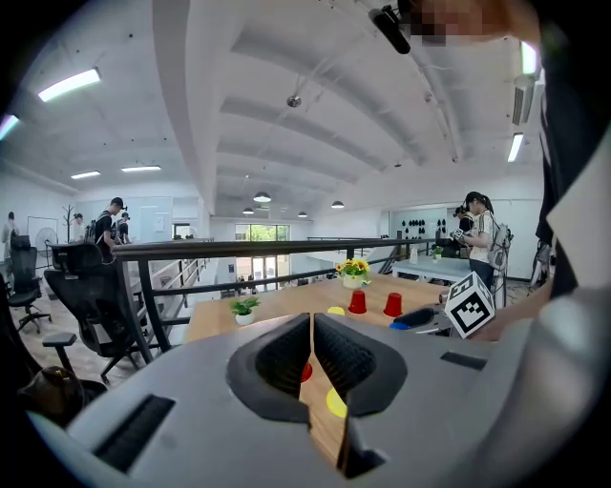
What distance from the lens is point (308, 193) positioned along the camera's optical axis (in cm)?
683.0

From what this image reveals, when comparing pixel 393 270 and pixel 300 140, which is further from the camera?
pixel 300 140

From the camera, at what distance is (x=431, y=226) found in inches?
185.77

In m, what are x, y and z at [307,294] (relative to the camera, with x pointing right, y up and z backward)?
(-0.005, -0.258, -0.716)

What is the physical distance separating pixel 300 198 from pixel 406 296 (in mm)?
6657

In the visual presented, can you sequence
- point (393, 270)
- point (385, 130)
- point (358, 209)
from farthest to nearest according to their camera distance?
1. point (358, 209)
2. point (385, 130)
3. point (393, 270)

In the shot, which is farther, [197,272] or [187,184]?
[187,184]

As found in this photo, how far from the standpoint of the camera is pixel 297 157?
14.424ft

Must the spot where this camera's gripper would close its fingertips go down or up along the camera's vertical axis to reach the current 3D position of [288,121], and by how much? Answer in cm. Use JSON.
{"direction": "up", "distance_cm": 288.4}

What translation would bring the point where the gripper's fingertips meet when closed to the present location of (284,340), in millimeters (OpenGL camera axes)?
(-22, -2, 37)

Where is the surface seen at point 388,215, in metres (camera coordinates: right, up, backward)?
(3.442, 1.215, -5.784)

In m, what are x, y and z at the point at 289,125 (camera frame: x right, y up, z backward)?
(-0.443, 2.755, -2.790)

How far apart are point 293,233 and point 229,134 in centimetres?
467.3

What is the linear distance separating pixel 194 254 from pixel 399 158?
18.718 feet

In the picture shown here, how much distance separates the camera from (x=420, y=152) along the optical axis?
3.293m

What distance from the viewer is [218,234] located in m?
5.839

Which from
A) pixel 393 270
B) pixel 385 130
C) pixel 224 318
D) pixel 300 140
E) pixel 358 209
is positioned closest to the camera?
pixel 224 318

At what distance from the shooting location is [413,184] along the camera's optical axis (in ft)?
13.543

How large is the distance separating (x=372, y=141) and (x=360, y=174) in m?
2.171

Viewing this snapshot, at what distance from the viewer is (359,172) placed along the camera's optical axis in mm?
5256

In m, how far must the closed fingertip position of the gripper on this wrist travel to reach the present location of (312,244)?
0.875

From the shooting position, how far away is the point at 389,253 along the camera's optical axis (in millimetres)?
4823

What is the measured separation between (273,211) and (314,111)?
445.5 cm

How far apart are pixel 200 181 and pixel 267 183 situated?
3.660 m

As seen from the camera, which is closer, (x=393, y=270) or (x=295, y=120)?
(x=393, y=270)

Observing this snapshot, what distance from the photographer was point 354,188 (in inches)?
233.45

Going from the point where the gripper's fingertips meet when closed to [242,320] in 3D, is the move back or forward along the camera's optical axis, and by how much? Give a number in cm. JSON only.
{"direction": "forward", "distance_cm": 30.0}
